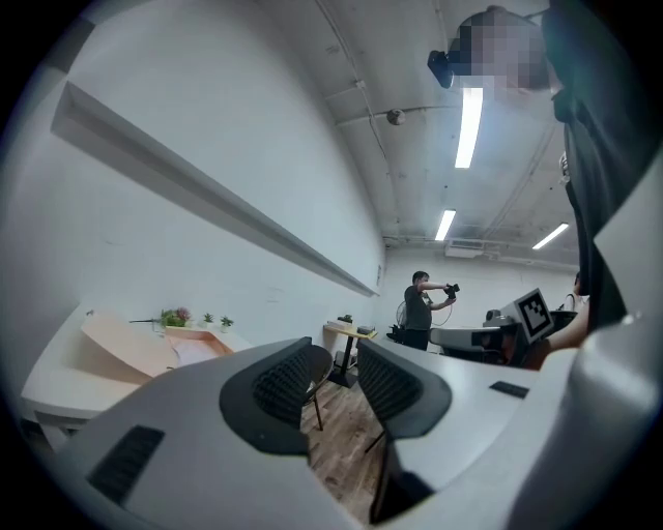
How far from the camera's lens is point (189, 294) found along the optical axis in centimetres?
63.7

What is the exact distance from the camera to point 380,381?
7.1cm

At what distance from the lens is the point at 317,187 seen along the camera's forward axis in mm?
1369

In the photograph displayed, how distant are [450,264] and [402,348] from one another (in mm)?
5354

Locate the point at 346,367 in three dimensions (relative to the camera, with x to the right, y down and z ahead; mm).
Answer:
(183, 1498, 1991)

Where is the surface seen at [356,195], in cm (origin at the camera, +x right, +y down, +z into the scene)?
(35.9, -106.8, 229.4)

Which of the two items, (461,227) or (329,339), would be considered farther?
(461,227)

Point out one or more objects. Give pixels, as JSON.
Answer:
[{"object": "box", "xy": [135, 347]}]

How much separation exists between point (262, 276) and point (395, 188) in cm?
291.1

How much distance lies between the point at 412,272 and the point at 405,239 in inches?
42.44

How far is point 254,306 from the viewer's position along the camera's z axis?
1031mm

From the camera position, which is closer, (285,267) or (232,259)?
(232,259)

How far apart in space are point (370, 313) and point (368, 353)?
4.43 metres

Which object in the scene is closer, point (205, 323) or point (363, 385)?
point (363, 385)

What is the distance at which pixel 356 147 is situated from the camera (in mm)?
1924

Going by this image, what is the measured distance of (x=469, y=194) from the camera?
234.2 centimetres

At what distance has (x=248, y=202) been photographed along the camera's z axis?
773 mm

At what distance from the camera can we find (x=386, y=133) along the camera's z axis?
5.716ft
